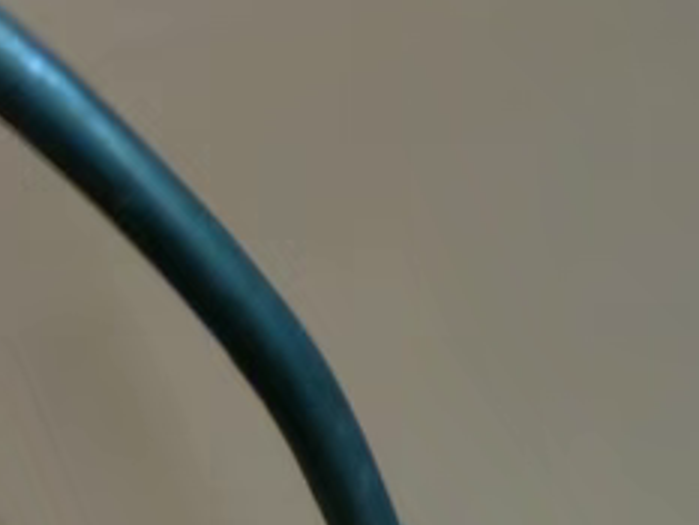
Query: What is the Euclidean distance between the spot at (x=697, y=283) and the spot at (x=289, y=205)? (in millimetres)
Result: 190 millimetres
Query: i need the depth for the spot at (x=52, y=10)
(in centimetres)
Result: 45 centimetres
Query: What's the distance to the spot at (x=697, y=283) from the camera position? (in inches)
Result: 17 inches
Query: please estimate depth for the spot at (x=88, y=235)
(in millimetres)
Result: 505 millimetres
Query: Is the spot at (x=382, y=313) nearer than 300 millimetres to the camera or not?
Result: no
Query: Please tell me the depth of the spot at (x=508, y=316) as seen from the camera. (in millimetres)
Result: 459 millimetres
